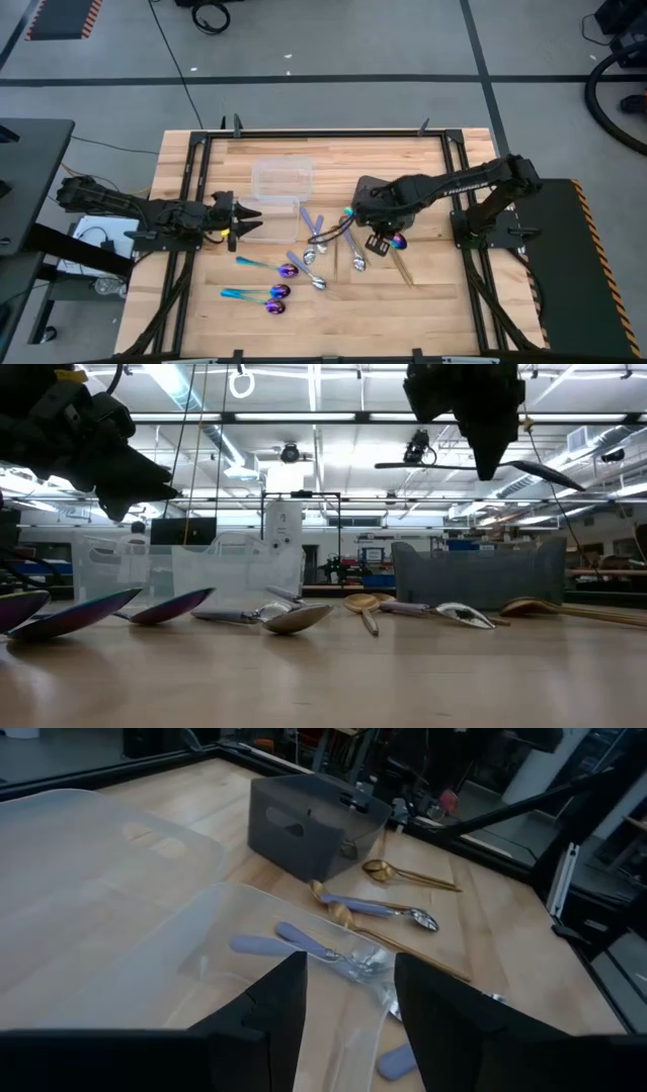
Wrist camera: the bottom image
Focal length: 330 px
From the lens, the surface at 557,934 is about 52.2 centimeters away.
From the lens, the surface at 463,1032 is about 6.4 centimeters away.
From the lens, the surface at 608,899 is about 69.9 centimeters away.
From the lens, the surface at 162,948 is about 24.9 centimeters away.
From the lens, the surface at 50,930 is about 23.0 centimeters away.
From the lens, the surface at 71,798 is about 37.0 centimeters away.
